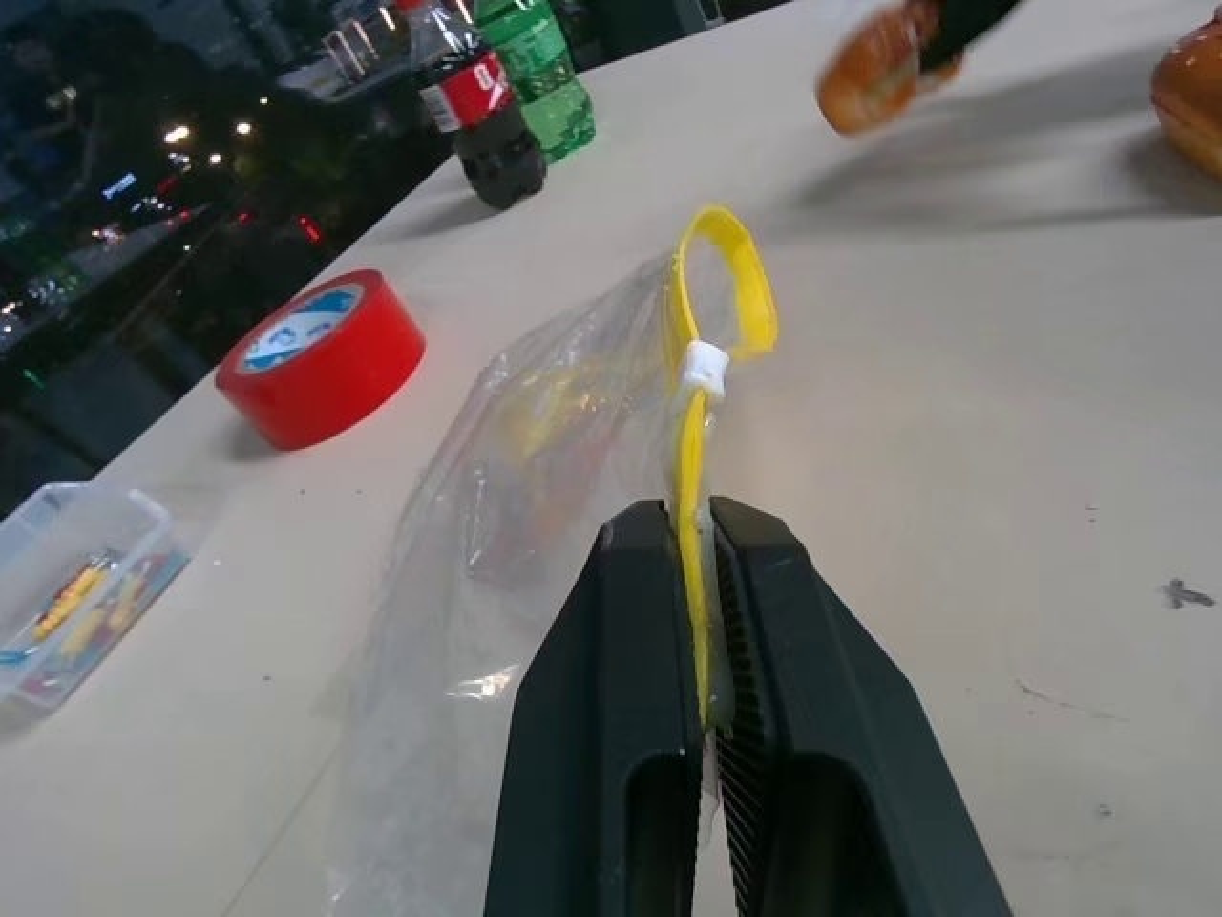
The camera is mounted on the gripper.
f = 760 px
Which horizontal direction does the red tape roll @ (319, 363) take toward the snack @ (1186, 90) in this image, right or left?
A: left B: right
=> B
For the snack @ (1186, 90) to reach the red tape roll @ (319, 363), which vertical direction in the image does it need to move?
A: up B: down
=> B
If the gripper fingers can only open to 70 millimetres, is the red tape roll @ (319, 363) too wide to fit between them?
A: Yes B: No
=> A
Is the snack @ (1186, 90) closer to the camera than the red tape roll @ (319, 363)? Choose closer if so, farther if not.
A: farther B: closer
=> B
